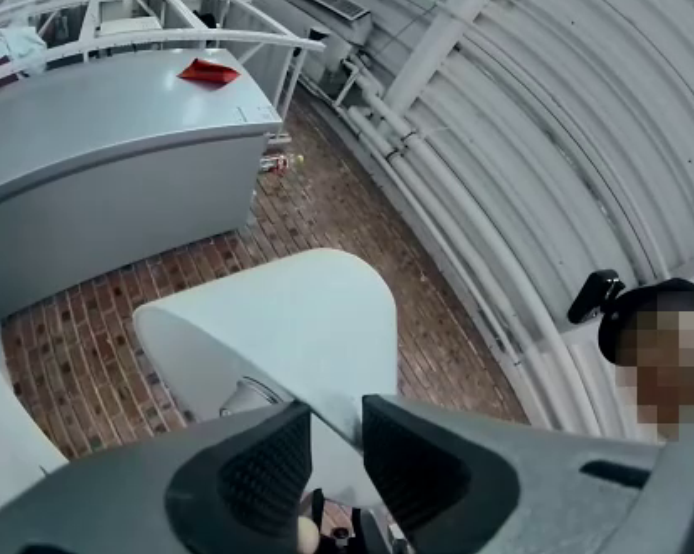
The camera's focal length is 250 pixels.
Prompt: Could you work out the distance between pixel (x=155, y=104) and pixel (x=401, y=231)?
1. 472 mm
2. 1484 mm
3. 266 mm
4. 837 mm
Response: 2

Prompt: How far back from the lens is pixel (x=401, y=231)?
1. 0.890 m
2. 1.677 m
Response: 2

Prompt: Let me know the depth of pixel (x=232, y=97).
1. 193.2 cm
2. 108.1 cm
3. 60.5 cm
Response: 3

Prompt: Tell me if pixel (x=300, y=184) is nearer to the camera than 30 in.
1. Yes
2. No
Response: 2

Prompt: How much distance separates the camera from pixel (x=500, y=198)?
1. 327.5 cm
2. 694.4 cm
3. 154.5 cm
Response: 3

